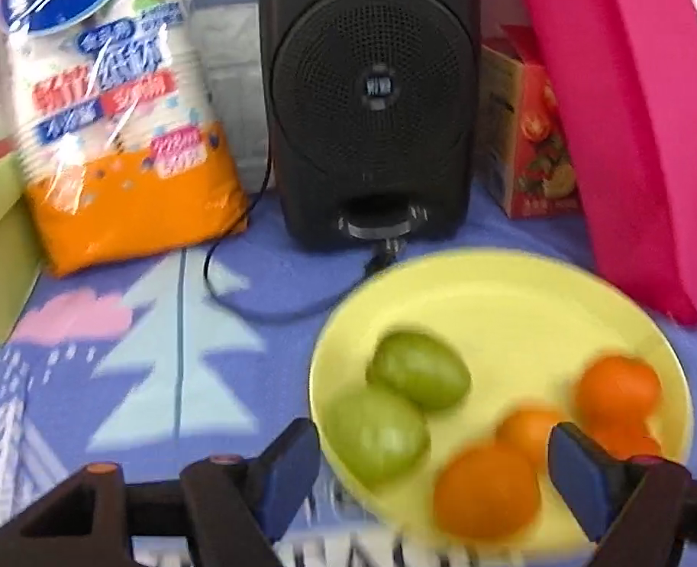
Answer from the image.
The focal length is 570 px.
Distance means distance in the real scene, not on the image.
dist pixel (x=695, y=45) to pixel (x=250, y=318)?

The segment joining pixel (x=695, y=45) and pixel (x=250, y=318) has a length of 0.303 m.

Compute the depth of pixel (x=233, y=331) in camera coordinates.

By my estimate, pixel (x=233, y=331) is 0.313 m from the camera.

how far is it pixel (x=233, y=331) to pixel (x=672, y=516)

Taking depth into account, pixel (x=233, y=331) and pixel (x=672, y=516) are 0.267 m apart.

